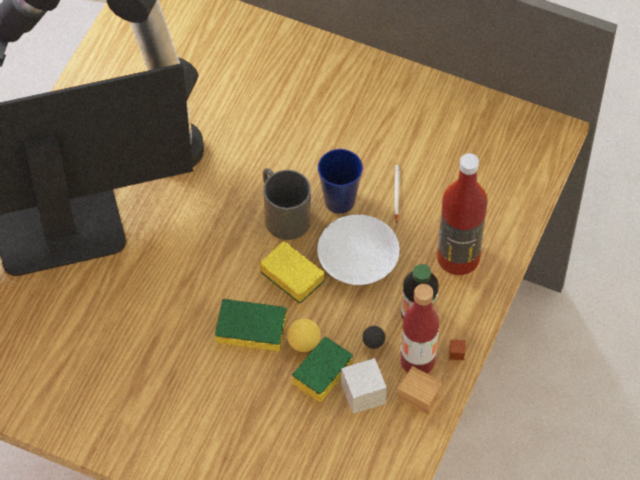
Calculate the distance from the sponge seen at (322, 369) to the ball seen at (373, 337).
Answer: 0.11 m
Calculate the distance from the monitor seen at (85, 164) to the cube seen at (363, 386).
Answer: 0.61 m
Calculate the distance from the spot at (546, 59) to the spot at (78, 195).
Answer: 0.87 m
Calculate the distance from the spot at (50, 233) to the spot at (9, 198).
Answer: 0.11 m
Calculate the distance from the spot at (633, 12) to the spot at (125, 150).
Answer: 1.62 m
Estimate depth: the spot at (365, 240).
Answer: 3.54 m
